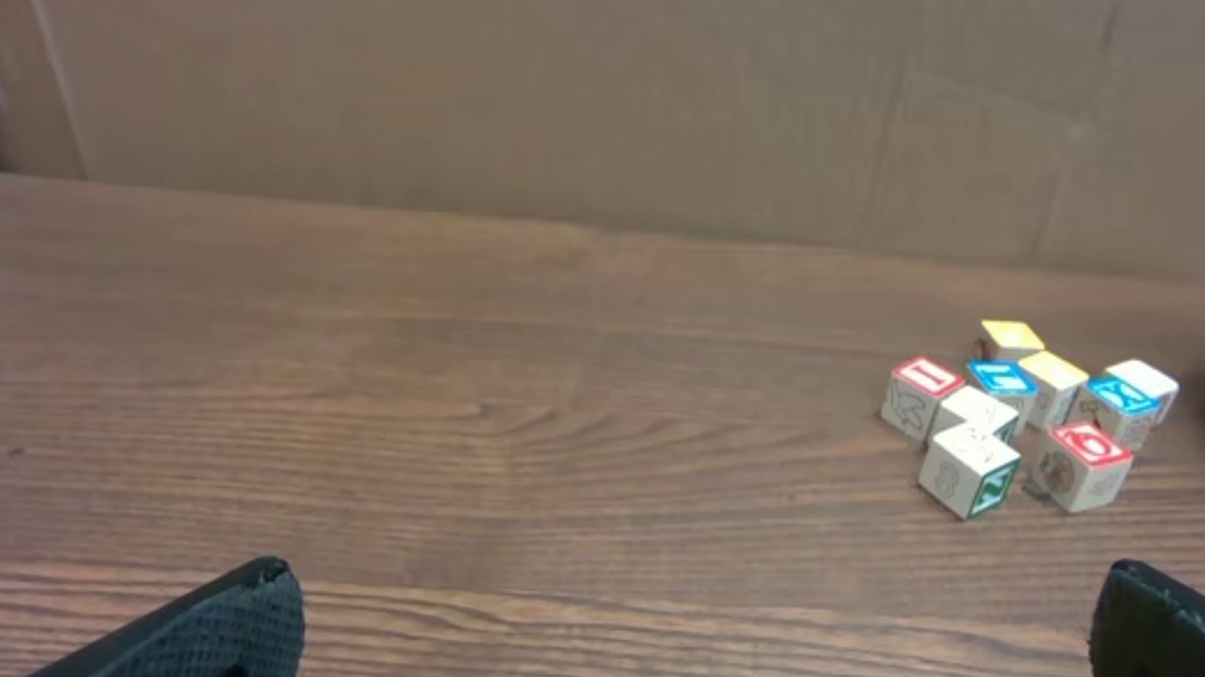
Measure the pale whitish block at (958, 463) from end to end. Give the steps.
Real span ≈ 4.4 cm
Endpoints: (928, 443), (1005, 495)
Span in the image = sqrt((1005 - 928)^2 + (495 - 443)^2) = 93 px
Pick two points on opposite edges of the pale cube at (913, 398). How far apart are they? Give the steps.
Real span ≈ 4.0 cm
Endpoints: (895, 427), (936, 365)
Span in the image = sqrt((936 - 895)^2 + (427 - 365)^2) = 74 px
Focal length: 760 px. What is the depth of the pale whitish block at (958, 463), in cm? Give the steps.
Depth = focal length * real span / span in the image = 760 * 4.4 / 93 = 36.0 cm
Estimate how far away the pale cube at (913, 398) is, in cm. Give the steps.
Depth = focal length * real span / span in the image = 760 * 4.0 / 74 = 41.1 cm
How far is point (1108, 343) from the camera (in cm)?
52.7
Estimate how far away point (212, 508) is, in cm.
32.0
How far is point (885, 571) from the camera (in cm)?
32.6
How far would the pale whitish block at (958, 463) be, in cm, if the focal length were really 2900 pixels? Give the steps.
Depth = focal length * real span / span in the image = 2900 * 4.4 / 93 = 137.2 cm
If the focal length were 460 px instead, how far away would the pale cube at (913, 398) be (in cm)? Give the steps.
Depth = focal length * real span / span in the image = 460 * 4.0 / 74 = 24.9 cm
